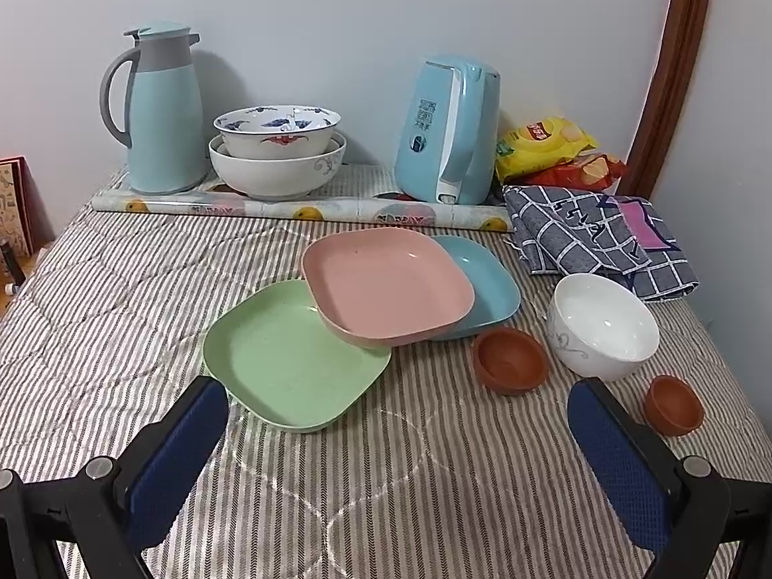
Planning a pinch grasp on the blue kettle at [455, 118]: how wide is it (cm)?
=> 12.9 cm
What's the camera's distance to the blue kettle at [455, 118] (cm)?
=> Depth: 49.3 cm.
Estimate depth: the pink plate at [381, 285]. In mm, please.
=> The pink plate at [381, 285] sits about 385 mm away.
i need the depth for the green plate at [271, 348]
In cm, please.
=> 34.5 cm.
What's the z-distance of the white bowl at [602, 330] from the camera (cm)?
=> Close to 39.2 cm.
